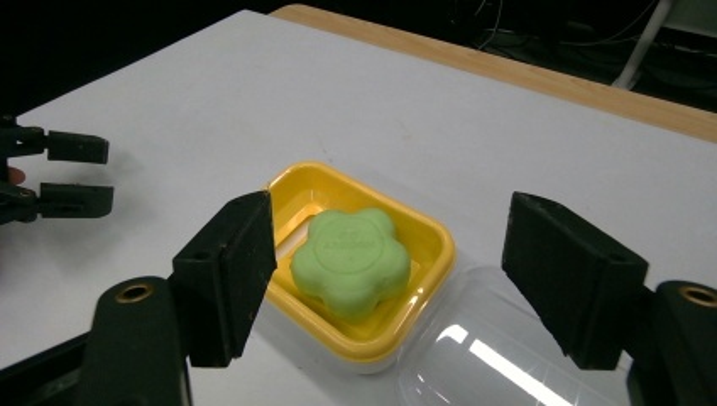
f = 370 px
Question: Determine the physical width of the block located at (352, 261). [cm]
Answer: 6.2

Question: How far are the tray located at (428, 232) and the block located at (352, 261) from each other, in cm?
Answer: 5.2

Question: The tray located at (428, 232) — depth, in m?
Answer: 0.216

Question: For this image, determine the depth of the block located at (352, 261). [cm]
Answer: 19.1

